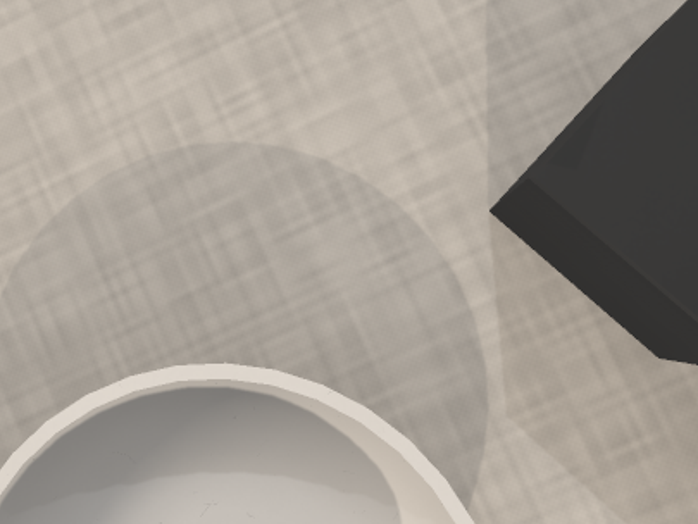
At what distance from the camera does the block at pixel x=695, y=183 appear?
(1) 4.2 centimetres
(2) 2.3 centimetres
(3) 13.8 centimetres
(4) 7.6 centimetres
Answer:
(3) 13.8 centimetres
At what distance from the camera does point x=12, y=328 appear?
(1) 32.3 centimetres
(2) 18.7 centimetres
Answer:
(2) 18.7 centimetres
At what distance from the camera does point x=380, y=316 appear?
(1) 11.4 centimetres
(2) 30.0 centimetres
(3) 18.5 centimetres
Answer:
(3) 18.5 centimetres
At what distance from the camera does point x=317, y=159 appear?
(1) 9.0 centimetres
(2) 18.8 centimetres
Answer:
(2) 18.8 centimetres
